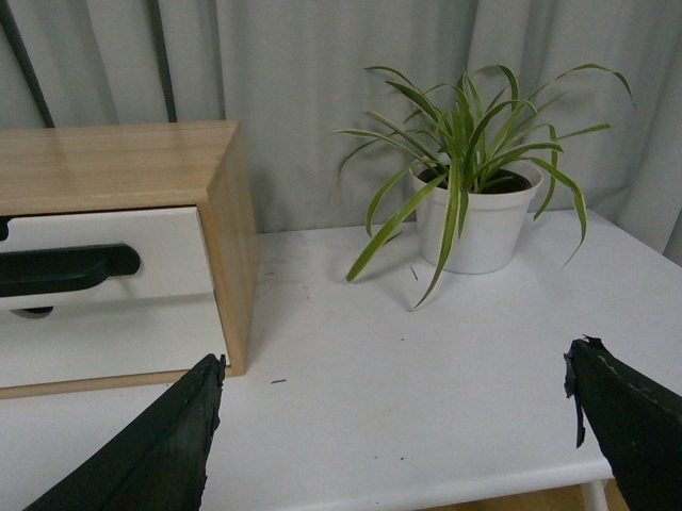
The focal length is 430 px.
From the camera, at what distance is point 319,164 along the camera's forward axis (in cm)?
65.6

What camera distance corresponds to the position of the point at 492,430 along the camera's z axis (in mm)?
387

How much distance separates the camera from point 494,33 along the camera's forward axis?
22.35 inches

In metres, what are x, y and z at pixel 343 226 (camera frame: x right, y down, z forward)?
(0.004, -0.059, 0.727)

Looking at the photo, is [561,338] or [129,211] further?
[561,338]

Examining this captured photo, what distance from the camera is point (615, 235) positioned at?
69.4 centimetres

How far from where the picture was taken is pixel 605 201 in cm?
74.9

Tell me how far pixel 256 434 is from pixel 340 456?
8.1 centimetres

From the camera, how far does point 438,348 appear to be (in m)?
0.48

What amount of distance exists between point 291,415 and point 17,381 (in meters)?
0.28

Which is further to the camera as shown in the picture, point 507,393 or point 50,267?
point 507,393

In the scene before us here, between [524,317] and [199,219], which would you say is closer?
[199,219]

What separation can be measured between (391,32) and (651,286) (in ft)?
1.62

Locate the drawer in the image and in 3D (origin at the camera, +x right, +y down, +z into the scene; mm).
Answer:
[101,250], at (-190, -8, 335)

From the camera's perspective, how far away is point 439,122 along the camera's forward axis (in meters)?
0.56

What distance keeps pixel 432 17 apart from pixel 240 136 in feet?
1.00

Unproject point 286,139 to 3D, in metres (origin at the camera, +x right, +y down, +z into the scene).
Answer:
(-0.082, -0.179, 0.628)

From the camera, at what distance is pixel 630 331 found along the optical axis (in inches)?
19.54
